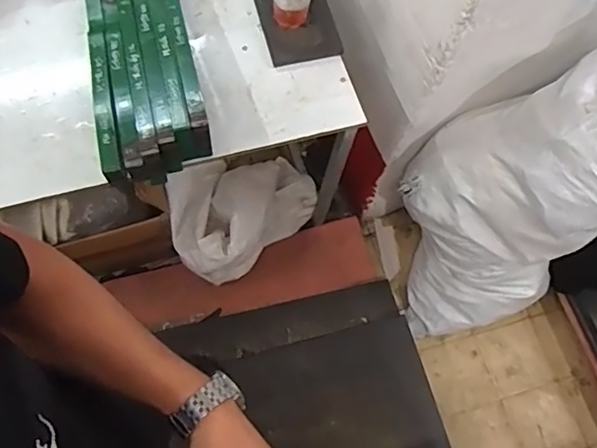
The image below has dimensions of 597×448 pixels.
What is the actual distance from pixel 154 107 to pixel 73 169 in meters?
0.21

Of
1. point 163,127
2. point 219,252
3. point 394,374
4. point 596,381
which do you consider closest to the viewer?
point 163,127

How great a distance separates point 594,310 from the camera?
1.60m

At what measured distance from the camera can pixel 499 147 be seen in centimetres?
117.9

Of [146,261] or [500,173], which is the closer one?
[500,173]

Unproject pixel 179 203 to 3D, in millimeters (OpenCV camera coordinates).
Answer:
(-355, -61, 1650)

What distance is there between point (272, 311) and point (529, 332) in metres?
0.84

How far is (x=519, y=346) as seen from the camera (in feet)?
5.93

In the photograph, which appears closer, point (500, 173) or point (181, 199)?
point (500, 173)

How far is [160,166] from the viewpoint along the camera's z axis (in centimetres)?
103.4

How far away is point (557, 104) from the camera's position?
1.10 metres

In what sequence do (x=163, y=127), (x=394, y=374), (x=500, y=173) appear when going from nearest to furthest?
1. (x=163, y=127)
2. (x=500, y=173)
3. (x=394, y=374)

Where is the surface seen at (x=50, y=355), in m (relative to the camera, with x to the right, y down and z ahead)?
(-0.195, 0.104, 0.431)

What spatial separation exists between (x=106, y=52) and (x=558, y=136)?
0.88 metres

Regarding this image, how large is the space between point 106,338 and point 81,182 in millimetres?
681

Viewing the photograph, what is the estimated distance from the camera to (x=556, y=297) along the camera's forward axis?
180.3cm

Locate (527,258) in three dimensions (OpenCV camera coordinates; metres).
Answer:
(0.527, 0.080, 1.310)

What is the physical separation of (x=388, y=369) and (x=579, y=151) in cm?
82.4

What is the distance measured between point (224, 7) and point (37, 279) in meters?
1.00

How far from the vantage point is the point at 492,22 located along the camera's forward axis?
3.472 ft

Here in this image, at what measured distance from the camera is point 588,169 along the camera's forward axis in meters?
1.05

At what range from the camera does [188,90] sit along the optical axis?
1.06 meters
